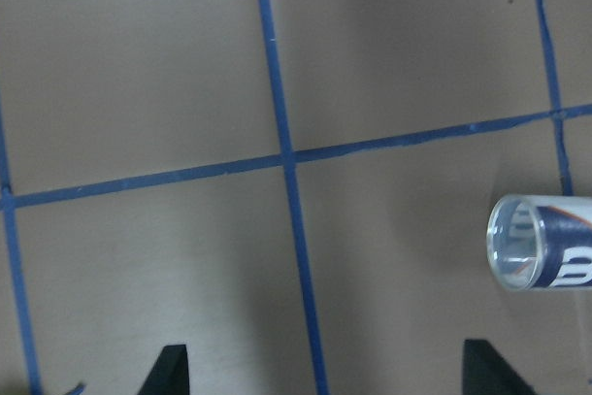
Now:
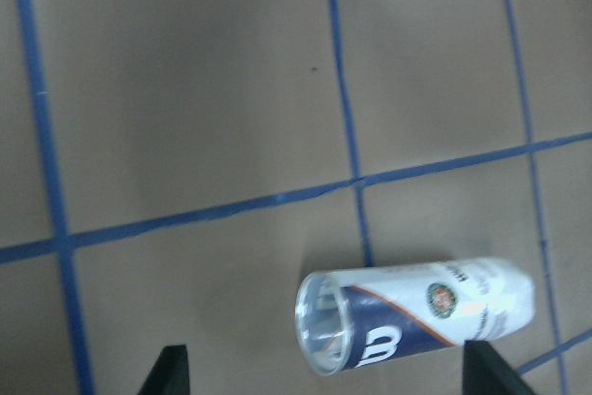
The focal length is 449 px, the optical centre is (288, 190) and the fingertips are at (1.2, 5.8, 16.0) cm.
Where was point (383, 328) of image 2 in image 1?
[582, 248]
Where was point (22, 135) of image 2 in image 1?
[258, 74]
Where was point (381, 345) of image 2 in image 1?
[579, 267]
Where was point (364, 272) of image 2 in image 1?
[563, 198]
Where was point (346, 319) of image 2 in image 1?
[541, 239]
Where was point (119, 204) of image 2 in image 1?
[330, 129]
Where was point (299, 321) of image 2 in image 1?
[490, 242]
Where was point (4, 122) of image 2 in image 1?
[245, 64]
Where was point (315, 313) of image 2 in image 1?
[508, 236]
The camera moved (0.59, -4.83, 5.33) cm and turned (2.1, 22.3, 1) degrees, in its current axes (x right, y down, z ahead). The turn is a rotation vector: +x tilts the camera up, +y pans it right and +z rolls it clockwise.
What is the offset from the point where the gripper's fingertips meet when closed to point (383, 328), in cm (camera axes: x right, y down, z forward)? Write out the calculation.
In image 1: (582, 248)
Lens distortion: small
With the camera's turn undone = (582, 248) rotated by (-2.1, -22.3, -1) degrees = (376, 252)
Disparity in y = 252 - 328 = -76 px
Pixels from centre = 252 - 190 = 62 px
Depth = (focal length * move down - pixels from centre * move ahead) / disparity = (449 * (-4.83) - 62 * 5.33) / (-76) = (-2168.67 - 330.46) / (-76) = -2499.13 / (-76) = 32.9 cm
Right of the camera = (x - centre x) * depth / focal length = (383 - 288) * 32.9 / 449 = 7.0 cm
Down from the camera = (y - centre y) * depth / focal length = (328 - 190) * 32.9 / 449 = 10.1 cm
From the fingertips = (right, down, depth) - fingertips = (7.0, 10.1, 32.9) - (1.2, 5.8, 16.0) = (5.8, 4.3, 16.9) cm
Between the fingers? no
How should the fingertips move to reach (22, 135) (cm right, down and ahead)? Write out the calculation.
In image 1: (258, 74)
Lens distortion: small
With the camera's turn undone = (258, 74) rotated by (-2.1, -22.3, -1) degrees = (67, 82)
Disparity in y = 82 - 135 = -53 px
Pixels from centre = 82 - 190 = -108 px
Depth = (focal length * move down - pixels from centre * move ahead) / disparity = (449 * (-4.83) - (-108) * 5.33) / (-53) = (-2168.67 - (-575.64)) / (-53) = -1593.03 / (-53) = 30.1 cm
Right of the camera = (x - centre x) * depth / focal length = (22 - 288) * 30.1 / 449 = -17.8 cm
Down from the camera = (y - centre y) * depth / focal length = (135 - 190) * 30.1 / 449 = -3.7 cm
From the fingertips = (right, down, depth) - fingertips = (-17.8, -3.7, 30.1) - (1.2, 5.8, 16.0) = (-19.0, -9.5, 14.1) cm
Between the fingers? no
